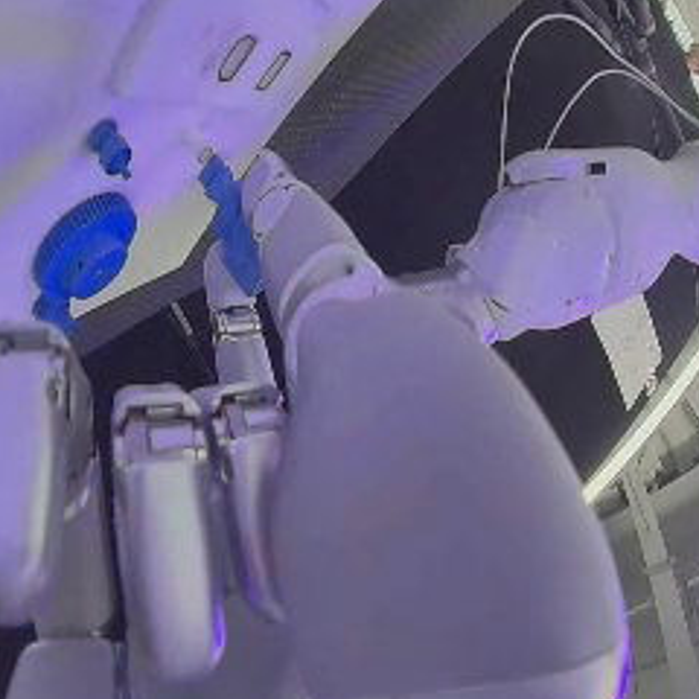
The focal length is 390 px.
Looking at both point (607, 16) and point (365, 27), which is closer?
point (365, 27)

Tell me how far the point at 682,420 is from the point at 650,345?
7.524 feet

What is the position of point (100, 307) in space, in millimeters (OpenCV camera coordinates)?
(-194, -26, 268)

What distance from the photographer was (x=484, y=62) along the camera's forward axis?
2.219 ft

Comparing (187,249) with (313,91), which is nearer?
(313,91)

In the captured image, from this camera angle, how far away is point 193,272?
1.331 ft

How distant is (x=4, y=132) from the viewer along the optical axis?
8.9cm

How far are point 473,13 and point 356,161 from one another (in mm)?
258

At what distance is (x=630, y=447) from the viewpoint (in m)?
1.956

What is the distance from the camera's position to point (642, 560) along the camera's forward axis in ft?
7.089

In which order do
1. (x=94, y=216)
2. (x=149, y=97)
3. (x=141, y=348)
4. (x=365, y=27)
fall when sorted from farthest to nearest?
(x=141, y=348)
(x=365, y=27)
(x=94, y=216)
(x=149, y=97)

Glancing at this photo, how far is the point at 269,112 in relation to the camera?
249 millimetres

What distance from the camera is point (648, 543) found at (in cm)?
195.0

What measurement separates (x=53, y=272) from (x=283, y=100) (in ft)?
0.574

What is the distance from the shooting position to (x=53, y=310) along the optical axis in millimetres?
178

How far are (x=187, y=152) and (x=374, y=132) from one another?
0.385 meters

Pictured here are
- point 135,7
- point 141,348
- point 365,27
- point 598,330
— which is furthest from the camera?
point 598,330

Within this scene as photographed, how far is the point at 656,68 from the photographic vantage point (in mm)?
480

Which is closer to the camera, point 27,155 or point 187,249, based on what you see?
point 27,155

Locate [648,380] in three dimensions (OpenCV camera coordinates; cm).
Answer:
(96.9, 8.2, 106.4)

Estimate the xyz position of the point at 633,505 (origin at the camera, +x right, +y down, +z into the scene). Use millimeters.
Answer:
(1925, 845, 2187)

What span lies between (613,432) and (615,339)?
0.236 m

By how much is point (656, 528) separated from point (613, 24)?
2.501 m
